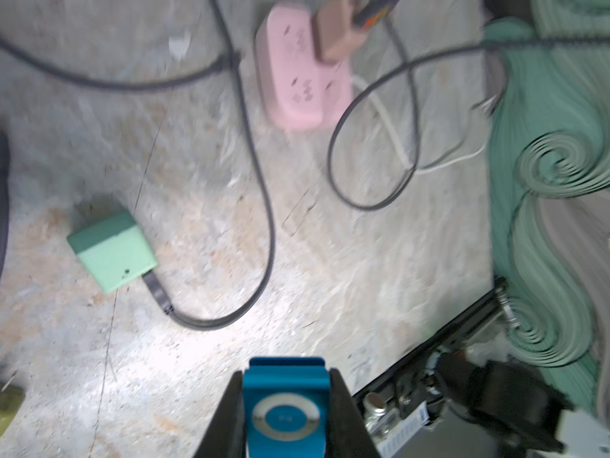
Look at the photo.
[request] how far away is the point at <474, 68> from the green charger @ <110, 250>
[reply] Roughly 24.3 inches.
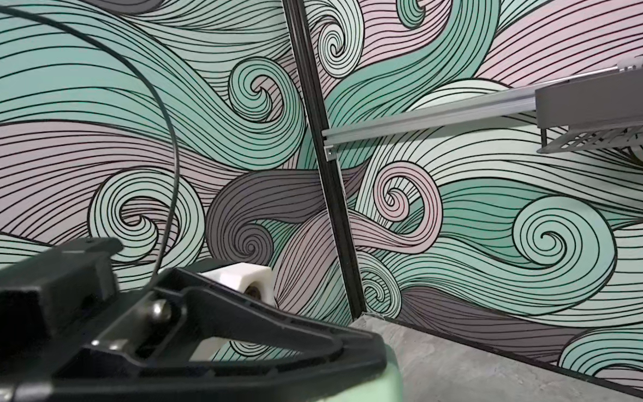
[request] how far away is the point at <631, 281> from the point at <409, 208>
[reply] Roughly 13.9 inches.
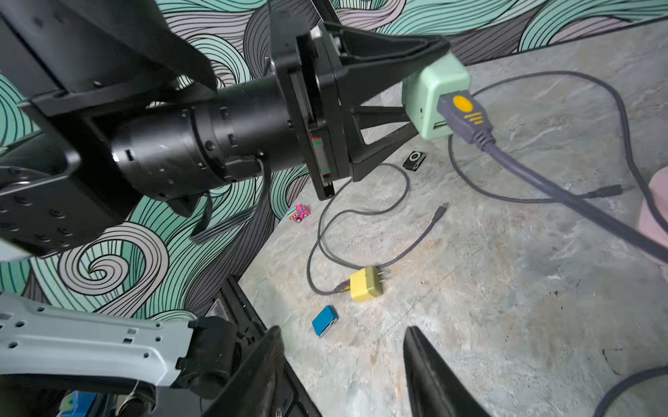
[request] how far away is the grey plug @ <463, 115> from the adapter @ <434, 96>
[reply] Roughly 0.8 inches.
